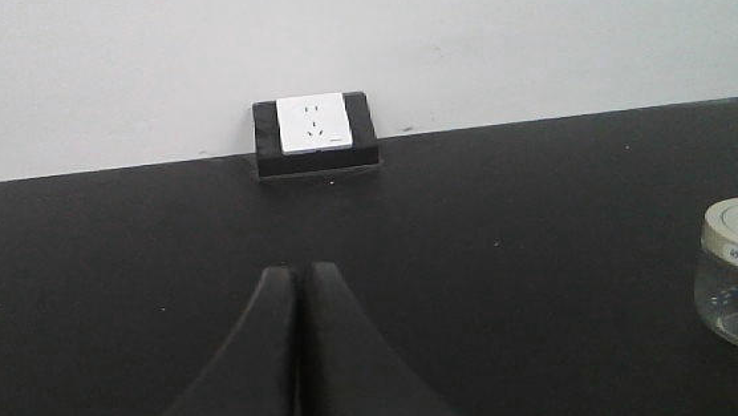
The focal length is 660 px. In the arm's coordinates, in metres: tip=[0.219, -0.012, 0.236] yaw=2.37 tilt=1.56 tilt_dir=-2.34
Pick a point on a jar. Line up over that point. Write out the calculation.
Jar: at (716, 287)
Where the gripper would land: below the image
Gap right in the image ≈ 0.256 m
Gap up in the image ≈ 0.252 m
Image right, in the arm's axes = (cos(yaw), sin(yaw)) = (cos(2.37), sin(2.37)) = (-0.717, 0.697)
Image up, in the arm's axes = (-sin(yaw), cos(yaw)) = (-0.697, -0.717)
Move = gap right × image right + gap up × image up = 0.256 × (-0.717, 0.697) + 0.252 × (-0.697, -0.717) = (-0.359, -0.002) m
Goal = tip + move = (0.219, -0.012) + (-0.359, -0.002) = (-0.140, -0.014) m
Length of the move = √((-0.359)² + (-0.002)²) = 0.359 m
Lined up already (within 0.02 m)? 0.359 ≥ 0.02, so no
